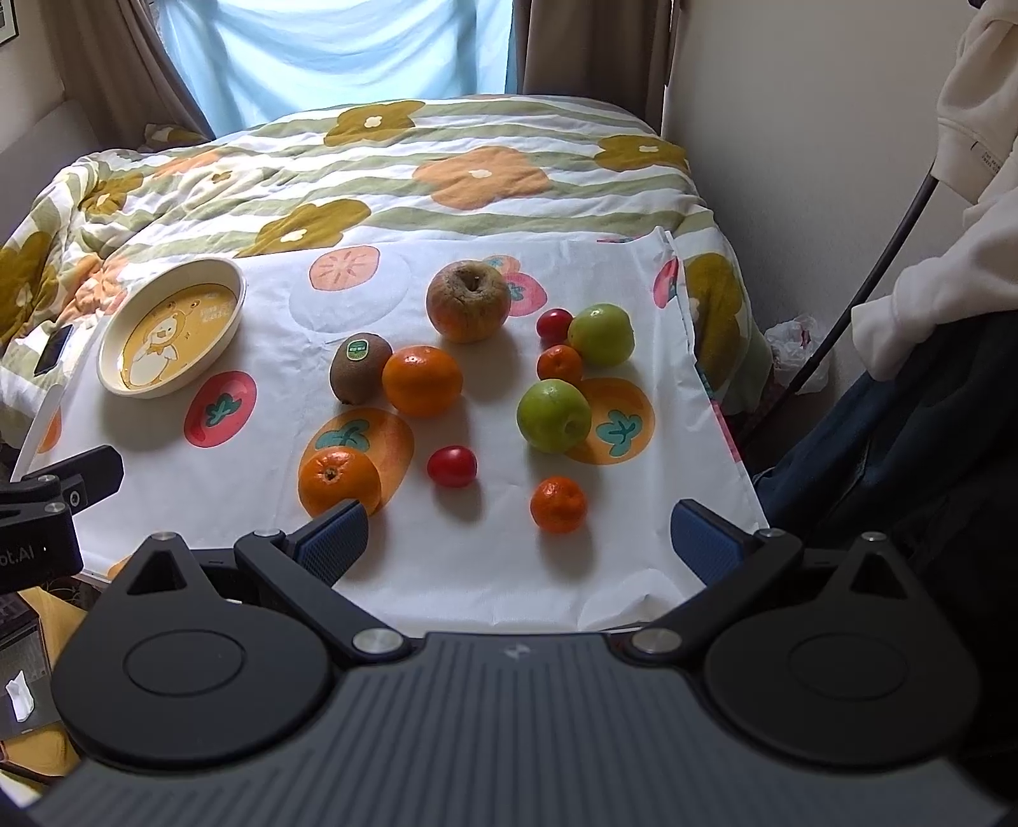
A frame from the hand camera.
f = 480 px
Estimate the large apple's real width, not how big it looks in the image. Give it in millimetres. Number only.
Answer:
72
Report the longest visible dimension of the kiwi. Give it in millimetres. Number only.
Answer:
60
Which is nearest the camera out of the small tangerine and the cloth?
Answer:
cloth
